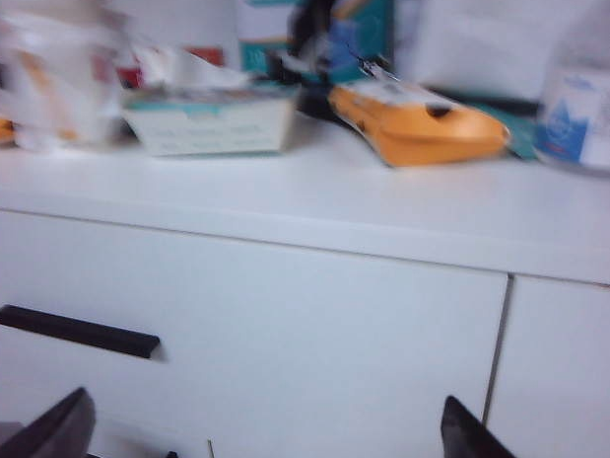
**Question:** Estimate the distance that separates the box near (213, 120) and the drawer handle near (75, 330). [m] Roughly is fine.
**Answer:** I'd say 0.18 m.

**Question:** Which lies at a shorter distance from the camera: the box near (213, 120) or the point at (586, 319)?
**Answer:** The point at (586, 319) is closest.

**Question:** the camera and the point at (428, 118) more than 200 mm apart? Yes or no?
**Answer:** yes

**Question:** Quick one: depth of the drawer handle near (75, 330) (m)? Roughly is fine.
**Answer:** Close to 0.33 m.

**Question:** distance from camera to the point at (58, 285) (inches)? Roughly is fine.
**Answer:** About 13 in from the camera.

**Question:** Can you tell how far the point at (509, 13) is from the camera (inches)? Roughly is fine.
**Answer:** It's roughly 14 in from the lens.

